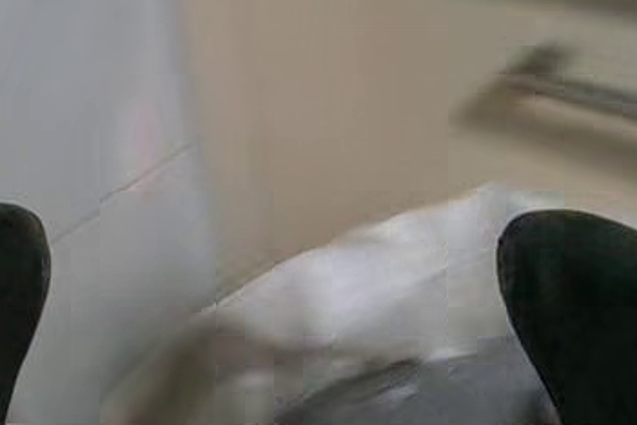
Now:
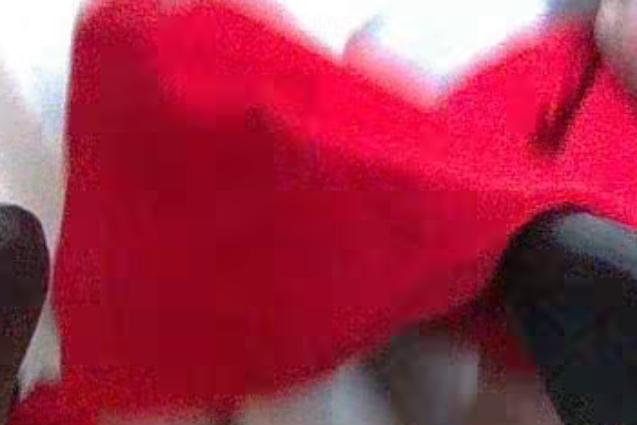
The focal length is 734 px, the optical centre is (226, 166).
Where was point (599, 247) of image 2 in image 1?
on the gripper
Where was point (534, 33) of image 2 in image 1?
out of view
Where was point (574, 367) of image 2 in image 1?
on the gripper
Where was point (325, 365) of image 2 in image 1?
on the gripper
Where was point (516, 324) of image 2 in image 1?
on the gripper
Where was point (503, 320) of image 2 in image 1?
on the gripper
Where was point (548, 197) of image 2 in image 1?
on the gripper
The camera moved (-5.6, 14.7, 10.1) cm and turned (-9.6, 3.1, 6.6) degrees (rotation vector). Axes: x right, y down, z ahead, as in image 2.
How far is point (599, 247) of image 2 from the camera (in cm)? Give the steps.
In image 1: it moves with the camera, so can't triangulate
Depth by eye ≈ 8.1 cm
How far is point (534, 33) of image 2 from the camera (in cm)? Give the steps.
In image 1: out of view, so can't triangulate
Depth by eye ≈ 26.6 cm
